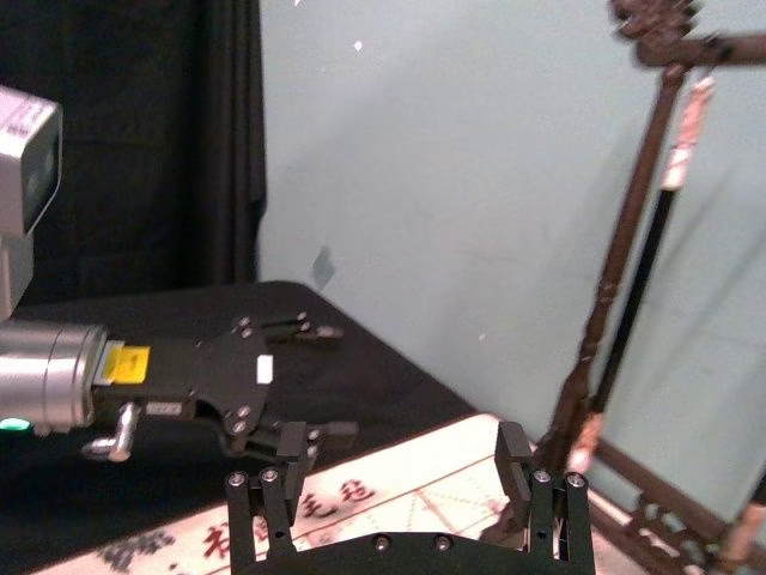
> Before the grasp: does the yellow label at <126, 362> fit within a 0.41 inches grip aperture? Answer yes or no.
No
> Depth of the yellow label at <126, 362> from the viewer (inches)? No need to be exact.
About 10 inches from the camera.
